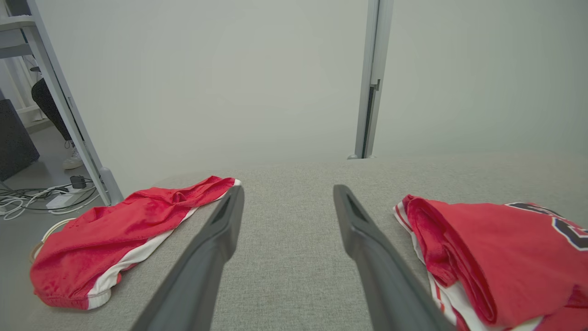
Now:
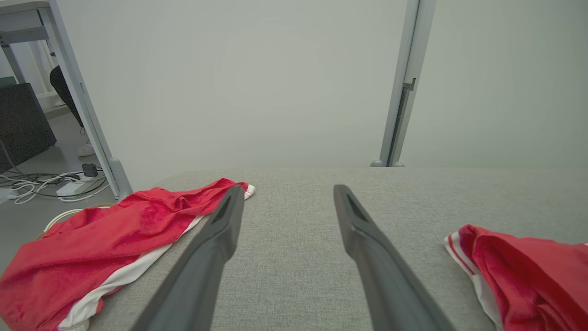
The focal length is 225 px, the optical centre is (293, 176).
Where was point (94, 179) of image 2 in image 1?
[83, 191]
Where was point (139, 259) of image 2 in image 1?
[148, 242]
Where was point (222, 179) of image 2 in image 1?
[212, 177]
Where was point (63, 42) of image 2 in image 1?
[50, 59]
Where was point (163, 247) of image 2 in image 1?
[166, 232]
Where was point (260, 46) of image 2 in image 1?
[239, 56]
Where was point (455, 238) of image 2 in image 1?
[400, 206]
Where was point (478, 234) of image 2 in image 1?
[412, 200]
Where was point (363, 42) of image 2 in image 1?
[331, 49]
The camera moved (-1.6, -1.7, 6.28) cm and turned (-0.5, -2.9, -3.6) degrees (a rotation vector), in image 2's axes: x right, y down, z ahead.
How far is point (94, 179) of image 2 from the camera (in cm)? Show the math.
In image 1: (83, 191)
Lens distortion: too large to triangulate
Depth by eye ≈ 118.2 cm
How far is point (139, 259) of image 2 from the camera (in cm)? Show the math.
In image 1: (148, 242)
Lens distortion: small
Corrected for the turn = (148, 242) rotated by (0.5, 2.9, 3.6) degrees = (160, 229)
Shift in y = 229 - 259 = -30 px
Pixels from centre = 229 - 176 = 53 px
Depth = (focal length * move down - pixels from centre * move ahead) / shift = (225 * (-1.7) - 53 * 6.28) / (-30) = (-382.5 - 332.84) / (-30) = -715.34 / (-30) = 23.8 cm
